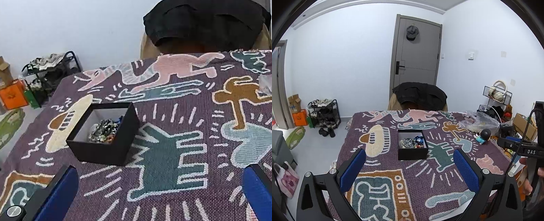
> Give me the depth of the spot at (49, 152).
~46.2 cm
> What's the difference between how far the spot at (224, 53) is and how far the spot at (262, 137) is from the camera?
~24.8 cm
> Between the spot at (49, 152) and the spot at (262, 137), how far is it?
~45.0 cm
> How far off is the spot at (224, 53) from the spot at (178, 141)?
~34.8 cm
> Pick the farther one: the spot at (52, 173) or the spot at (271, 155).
the spot at (52, 173)
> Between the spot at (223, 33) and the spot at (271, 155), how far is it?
~52.9 cm
